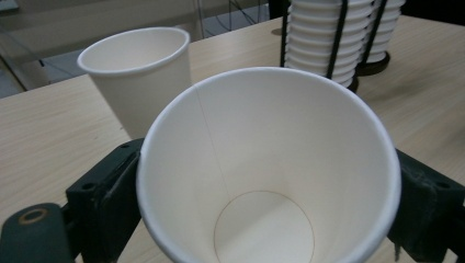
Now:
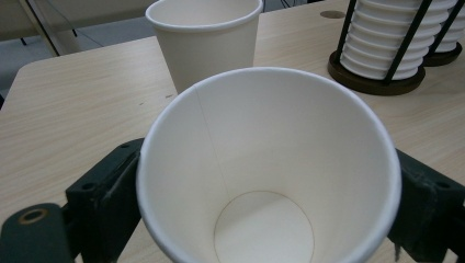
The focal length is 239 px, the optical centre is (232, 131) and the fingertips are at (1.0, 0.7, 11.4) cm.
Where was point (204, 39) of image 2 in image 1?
[142, 80]
